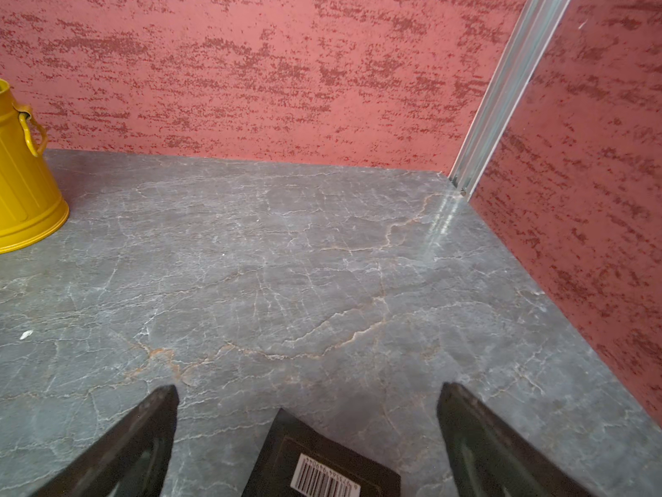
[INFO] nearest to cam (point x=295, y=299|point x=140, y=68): point x=295, y=299
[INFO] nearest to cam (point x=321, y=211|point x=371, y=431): point x=371, y=431
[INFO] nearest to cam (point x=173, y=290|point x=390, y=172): point x=173, y=290
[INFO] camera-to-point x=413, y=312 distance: 0.26 m
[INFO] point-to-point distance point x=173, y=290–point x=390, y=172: 0.35 m
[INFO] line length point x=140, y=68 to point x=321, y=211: 0.30 m
